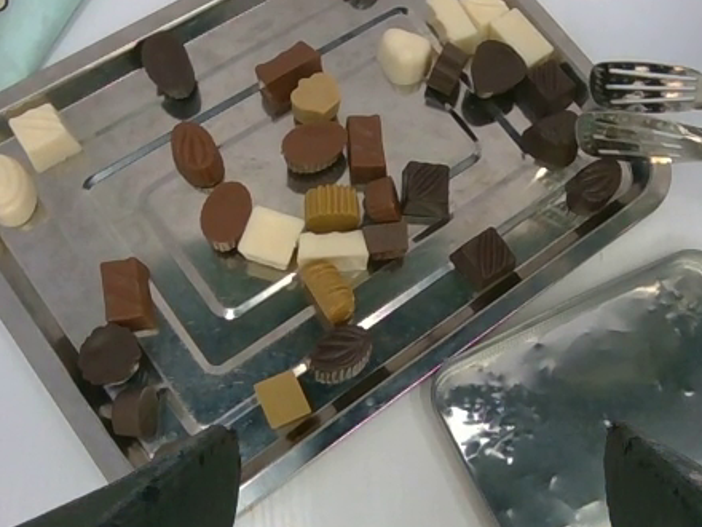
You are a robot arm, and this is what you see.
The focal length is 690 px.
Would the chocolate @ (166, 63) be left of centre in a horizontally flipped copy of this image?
no
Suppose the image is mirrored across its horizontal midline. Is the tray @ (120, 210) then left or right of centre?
left
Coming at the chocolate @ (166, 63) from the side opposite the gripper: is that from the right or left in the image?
left
